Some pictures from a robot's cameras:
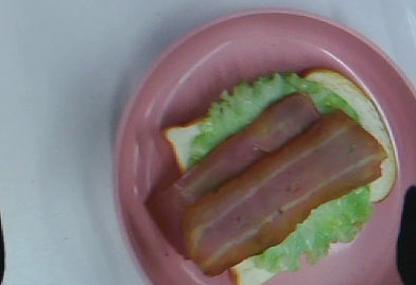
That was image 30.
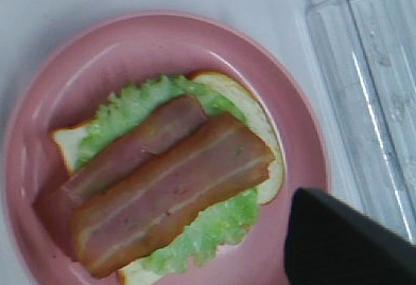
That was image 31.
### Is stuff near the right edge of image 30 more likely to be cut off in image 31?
no

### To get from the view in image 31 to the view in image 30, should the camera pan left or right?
left

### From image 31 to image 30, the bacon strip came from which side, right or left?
left

